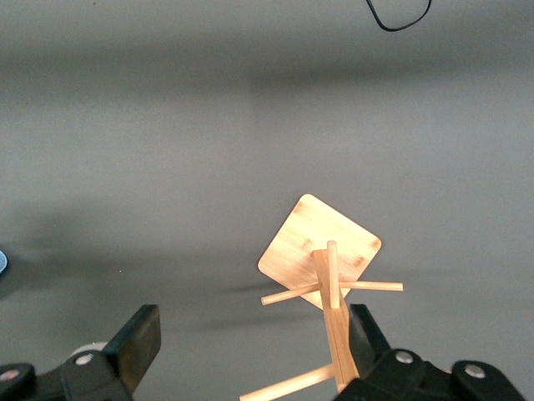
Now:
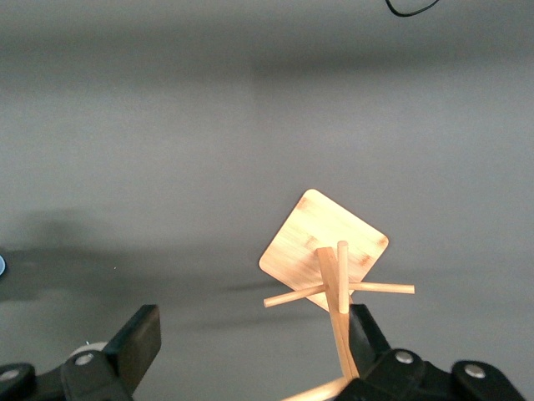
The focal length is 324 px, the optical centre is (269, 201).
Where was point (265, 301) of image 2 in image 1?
[263, 299]
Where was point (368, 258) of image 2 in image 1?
[362, 259]
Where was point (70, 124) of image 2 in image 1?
[78, 134]
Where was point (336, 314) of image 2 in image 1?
[328, 310]
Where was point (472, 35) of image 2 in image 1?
[456, 48]
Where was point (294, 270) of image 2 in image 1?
[292, 271]
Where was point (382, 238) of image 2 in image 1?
[375, 240]
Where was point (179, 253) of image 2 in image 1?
[182, 256]
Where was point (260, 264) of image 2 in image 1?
[259, 266]
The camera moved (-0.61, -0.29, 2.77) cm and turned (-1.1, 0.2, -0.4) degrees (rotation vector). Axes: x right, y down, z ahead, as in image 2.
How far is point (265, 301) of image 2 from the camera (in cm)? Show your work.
In image 1: (263, 299)
Lens distortion: small
Corrected for the turn = (263, 299) rotated by (1.1, -0.2, 0.4) degrees = (261, 292)
Parallax in y = 292 − 301 = -9 px, too small to triangulate
Depth ≈ 39.1 cm
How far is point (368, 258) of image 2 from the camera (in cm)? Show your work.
In image 1: (362, 259)
Lens distortion: small
Corrected for the turn = (362, 259) rotated by (1.1, -0.2, 0.4) degrees = (360, 253)
Parallax in x = 360 − 368 = -8 px, too small to triangulate
Depth ≈ 53.2 cm
